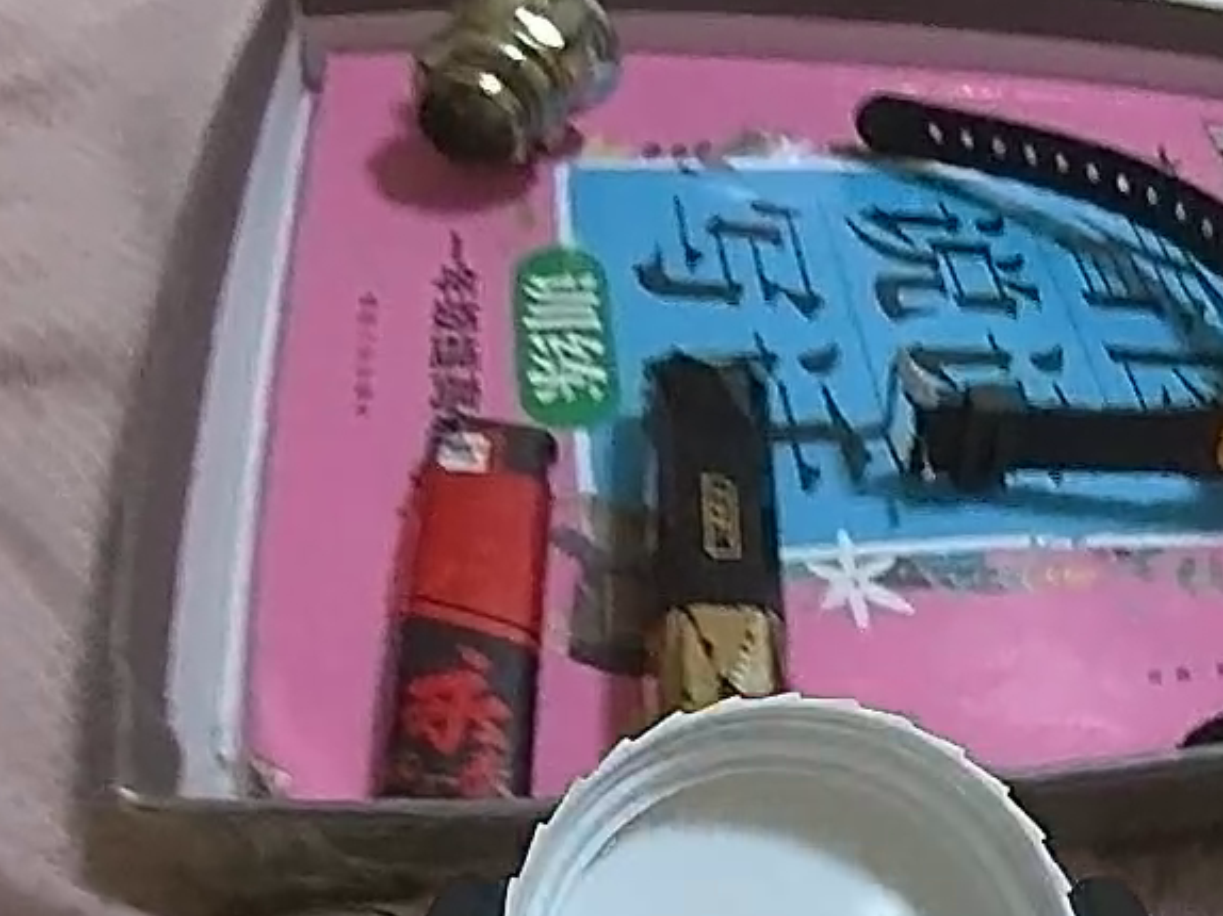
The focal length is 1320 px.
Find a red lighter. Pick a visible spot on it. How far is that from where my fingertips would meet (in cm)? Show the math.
Where the fingertips would meet: pixel (796, 909), depth ≈ 13.1 cm
Red lighter: pixel (465, 633), depth ≈ 19.9 cm
Forward = object depth − fingertip depth = 19.9 − 13.1 = 6.8 cm
Right of the fingertips ≈ -5.1 cm
Down from the fingertips ≈ -2.4 cm
Distance = √(forward² + right² + down²) = √(6.8² + (-5.1)² + (-2.4)²) = 8.8 cm
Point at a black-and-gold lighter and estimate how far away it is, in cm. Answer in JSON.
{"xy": [710, 569], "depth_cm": 20.2}
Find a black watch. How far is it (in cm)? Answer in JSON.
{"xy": [1140, 439], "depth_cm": 24.1}
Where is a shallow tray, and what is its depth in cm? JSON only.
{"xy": [194, 473], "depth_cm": 20.8}
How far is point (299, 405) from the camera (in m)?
0.23
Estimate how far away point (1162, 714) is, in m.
0.23
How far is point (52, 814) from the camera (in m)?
0.18
